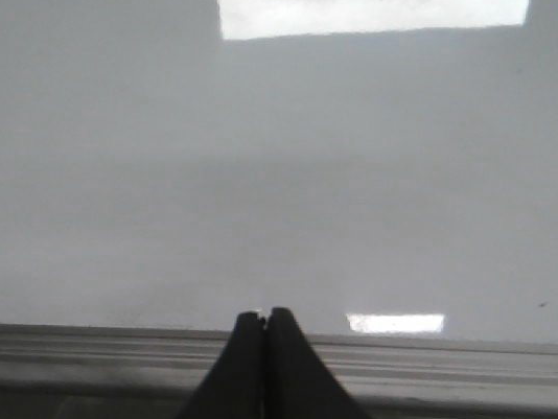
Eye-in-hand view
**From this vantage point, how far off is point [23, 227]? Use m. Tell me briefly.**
0.234 m, roughly.

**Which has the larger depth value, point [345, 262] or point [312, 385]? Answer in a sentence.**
That would be point [345, 262].

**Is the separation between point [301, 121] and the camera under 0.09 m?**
no

